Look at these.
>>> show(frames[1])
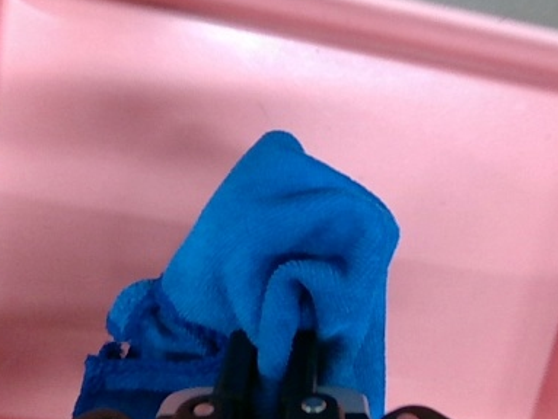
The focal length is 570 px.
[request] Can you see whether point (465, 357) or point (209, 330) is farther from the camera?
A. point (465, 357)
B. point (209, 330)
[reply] A.
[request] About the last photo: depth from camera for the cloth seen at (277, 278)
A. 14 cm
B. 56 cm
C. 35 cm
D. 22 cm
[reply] A.
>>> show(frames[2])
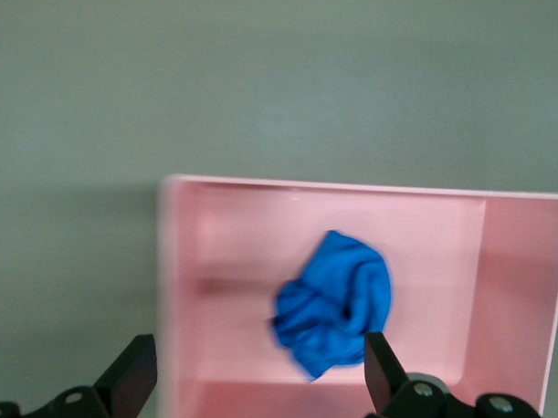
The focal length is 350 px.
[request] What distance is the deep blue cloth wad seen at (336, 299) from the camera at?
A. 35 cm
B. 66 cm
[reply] A.
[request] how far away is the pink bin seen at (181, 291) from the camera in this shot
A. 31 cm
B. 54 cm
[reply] A.
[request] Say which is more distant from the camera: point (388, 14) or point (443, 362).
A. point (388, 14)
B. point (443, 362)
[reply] B.
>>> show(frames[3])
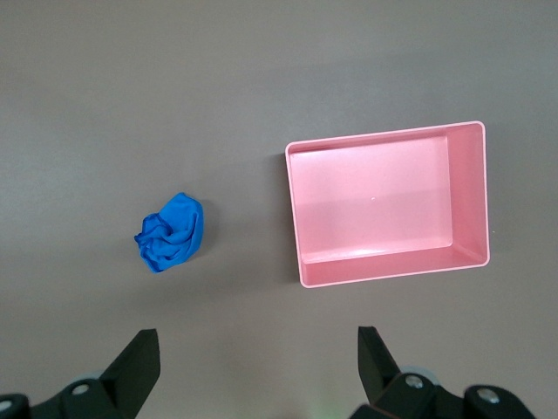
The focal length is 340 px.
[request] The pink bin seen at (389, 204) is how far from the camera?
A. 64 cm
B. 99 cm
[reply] A.
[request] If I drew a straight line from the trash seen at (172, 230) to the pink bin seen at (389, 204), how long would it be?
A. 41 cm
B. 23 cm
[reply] A.
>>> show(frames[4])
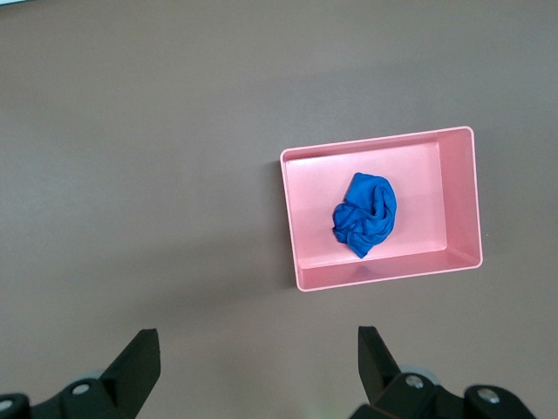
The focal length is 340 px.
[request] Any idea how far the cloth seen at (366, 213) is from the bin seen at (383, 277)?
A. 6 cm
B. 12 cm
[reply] B.
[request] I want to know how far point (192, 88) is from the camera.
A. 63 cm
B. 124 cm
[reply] A.
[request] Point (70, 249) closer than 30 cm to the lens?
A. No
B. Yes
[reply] A.
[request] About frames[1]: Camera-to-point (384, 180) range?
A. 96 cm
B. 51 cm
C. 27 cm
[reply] C.
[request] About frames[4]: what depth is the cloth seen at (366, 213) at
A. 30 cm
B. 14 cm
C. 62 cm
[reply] C.
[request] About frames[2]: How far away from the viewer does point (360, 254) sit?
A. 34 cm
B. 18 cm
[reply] A.
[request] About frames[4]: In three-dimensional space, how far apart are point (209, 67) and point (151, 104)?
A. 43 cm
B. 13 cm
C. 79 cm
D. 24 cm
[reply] B.
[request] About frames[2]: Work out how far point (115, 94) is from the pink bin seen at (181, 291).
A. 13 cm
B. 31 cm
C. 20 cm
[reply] C.
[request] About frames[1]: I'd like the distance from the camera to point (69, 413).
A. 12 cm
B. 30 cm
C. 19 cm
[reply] B.
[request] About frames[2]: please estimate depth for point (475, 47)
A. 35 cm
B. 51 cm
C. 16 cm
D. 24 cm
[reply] A.
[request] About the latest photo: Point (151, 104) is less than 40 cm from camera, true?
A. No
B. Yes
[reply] A.
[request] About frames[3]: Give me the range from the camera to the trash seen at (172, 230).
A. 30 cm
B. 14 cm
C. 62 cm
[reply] C.
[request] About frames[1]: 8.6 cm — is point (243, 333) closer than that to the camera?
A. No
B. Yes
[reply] A.
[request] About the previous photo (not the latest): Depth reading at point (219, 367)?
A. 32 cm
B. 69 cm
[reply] B.
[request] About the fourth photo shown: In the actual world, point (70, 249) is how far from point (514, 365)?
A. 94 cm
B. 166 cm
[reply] A.
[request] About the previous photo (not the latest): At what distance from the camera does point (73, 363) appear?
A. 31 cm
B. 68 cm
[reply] B.
